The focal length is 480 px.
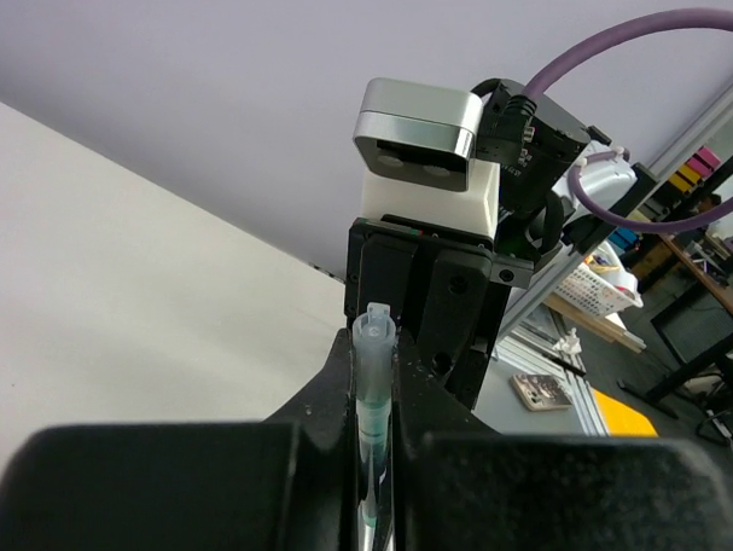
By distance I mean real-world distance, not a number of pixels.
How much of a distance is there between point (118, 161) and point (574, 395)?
96.4 centimetres

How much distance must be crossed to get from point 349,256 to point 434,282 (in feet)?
0.135

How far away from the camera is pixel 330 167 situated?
0.769 meters

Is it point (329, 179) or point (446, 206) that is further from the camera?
point (329, 179)

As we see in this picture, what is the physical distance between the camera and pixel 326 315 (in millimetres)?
730

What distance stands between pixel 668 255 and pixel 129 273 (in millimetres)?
4417

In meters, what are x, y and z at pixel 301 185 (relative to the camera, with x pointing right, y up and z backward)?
(-0.108, 0.149, -0.790)

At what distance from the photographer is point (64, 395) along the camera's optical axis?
441 mm

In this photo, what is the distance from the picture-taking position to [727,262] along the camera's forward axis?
391.8 centimetres

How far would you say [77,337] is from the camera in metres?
0.490

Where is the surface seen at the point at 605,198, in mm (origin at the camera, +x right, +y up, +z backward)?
(227, 73, -441)

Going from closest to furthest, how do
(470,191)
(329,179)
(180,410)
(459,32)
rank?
1. (470,191)
2. (180,410)
3. (459,32)
4. (329,179)

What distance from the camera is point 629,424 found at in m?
1.938

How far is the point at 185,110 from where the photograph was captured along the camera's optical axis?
73.8cm

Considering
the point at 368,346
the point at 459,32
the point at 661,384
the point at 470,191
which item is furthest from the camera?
the point at 661,384

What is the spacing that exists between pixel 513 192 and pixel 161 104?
26.26 inches

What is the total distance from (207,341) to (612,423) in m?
1.834

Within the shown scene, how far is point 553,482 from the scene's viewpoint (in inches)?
1.25

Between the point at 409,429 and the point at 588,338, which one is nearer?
the point at 409,429

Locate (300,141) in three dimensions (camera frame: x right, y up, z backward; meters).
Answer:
(-0.104, 0.210, -0.750)

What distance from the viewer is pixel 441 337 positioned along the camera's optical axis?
187 millimetres

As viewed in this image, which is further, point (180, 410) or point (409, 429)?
point (180, 410)

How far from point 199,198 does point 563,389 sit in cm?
77.6
